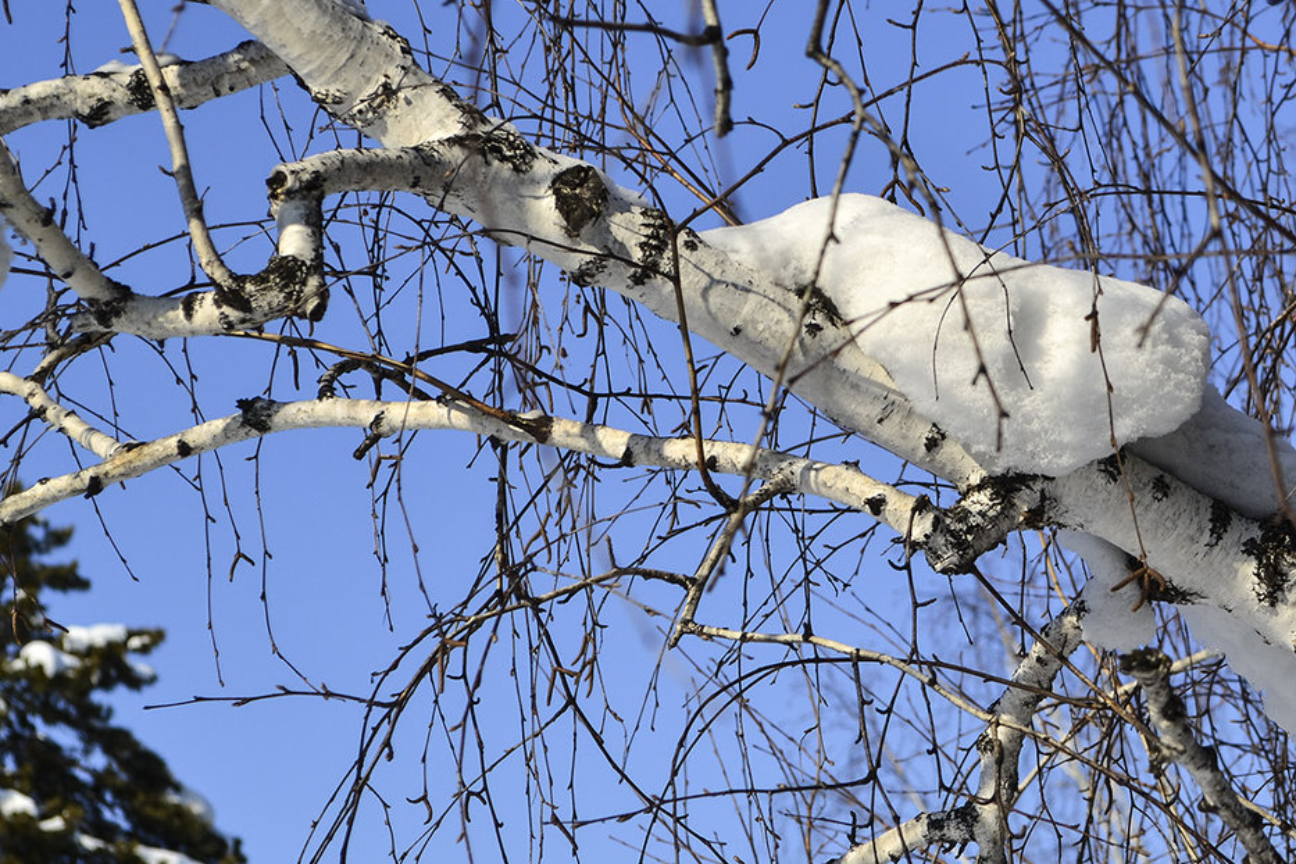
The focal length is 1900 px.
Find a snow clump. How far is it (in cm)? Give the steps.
Pixel: (993, 334)
Endpoints: (703, 234), (1188, 414)
Size in the image = sqrt((1188 - 703)^2 + (414 - 234)^2) = 517 px
Real size: about 44.0 cm
Distance from the camera = focal length * real size / size in the image = 1900 * 44.0 / 517 = 161.7 cm
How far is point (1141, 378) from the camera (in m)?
1.597
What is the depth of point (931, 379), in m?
1.615
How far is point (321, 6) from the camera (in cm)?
176.9
